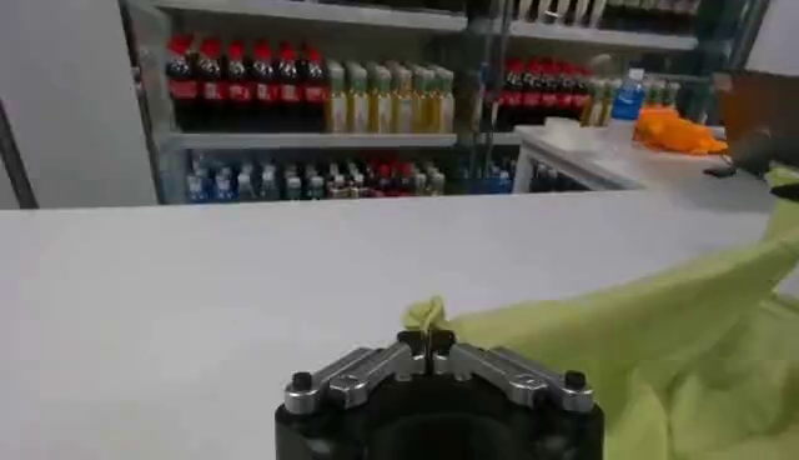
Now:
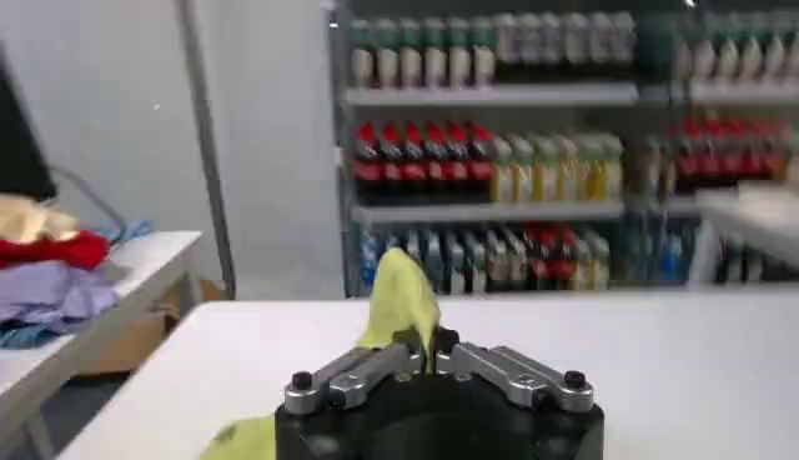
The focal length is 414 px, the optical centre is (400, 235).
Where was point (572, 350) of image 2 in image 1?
[325, 244]
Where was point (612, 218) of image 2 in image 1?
[445, 147]
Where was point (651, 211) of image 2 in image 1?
[478, 142]
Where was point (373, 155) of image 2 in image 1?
[186, 70]
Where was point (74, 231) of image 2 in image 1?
out of view
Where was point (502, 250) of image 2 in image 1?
[340, 180]
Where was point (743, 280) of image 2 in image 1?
hidden
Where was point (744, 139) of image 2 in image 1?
[557, 77]
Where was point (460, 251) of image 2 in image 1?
[296, 181]
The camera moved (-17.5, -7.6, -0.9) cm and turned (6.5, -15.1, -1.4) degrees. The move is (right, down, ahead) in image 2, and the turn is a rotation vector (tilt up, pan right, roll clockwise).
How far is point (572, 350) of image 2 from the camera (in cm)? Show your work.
Match in image 1: (325, 244)
Lens distortion: small
With the camera's turn undone = (325, 244) rotated by (-6.5, 15.1, 1.4) degrees = (434, 291)
Shift in x = 434 - 572 = -138 px
Pixels from centre = 434 - 400 = 34 px
Depth = (focal length · move right - pixels from centre · move ahead) / shift = (414 · (-17.5) - 34 · (-0.9)) / (-138) = (-7245 - (-30.6)) / (-138) = -7214.4 / (-138) = 52.3 cm
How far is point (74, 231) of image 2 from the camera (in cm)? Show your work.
Match in image 1: out of view, so can't triangulate
Depth ≈ 70.9 cm
